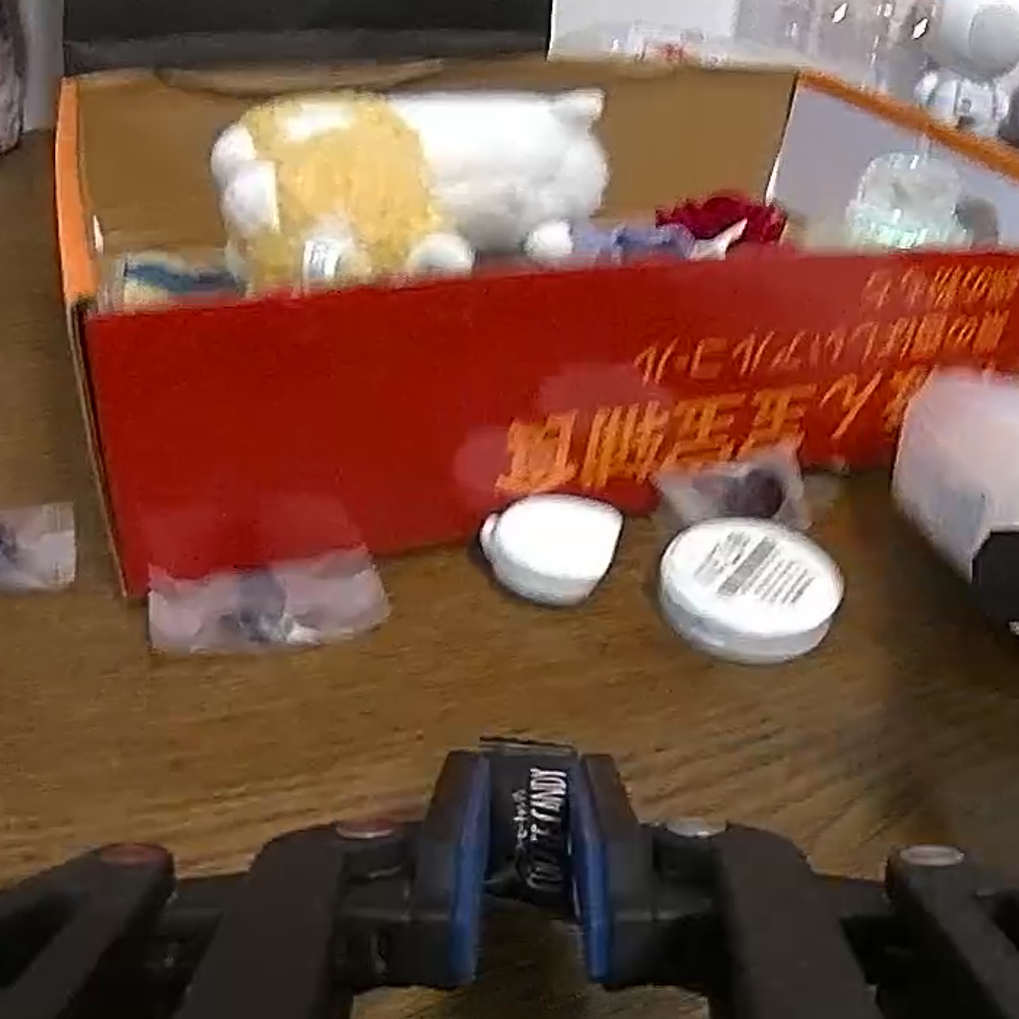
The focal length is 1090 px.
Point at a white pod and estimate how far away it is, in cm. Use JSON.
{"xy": [548, 544], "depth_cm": 24.0}
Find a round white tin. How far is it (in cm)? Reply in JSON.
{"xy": [752, 587], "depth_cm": 23.7}
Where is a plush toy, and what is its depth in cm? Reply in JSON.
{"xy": [396, 188], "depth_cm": 26.9}
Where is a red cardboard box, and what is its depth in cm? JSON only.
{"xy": [396, 399], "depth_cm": 22.7}
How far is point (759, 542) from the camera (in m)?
0.250
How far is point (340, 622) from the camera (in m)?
0.223
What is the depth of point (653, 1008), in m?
0.159
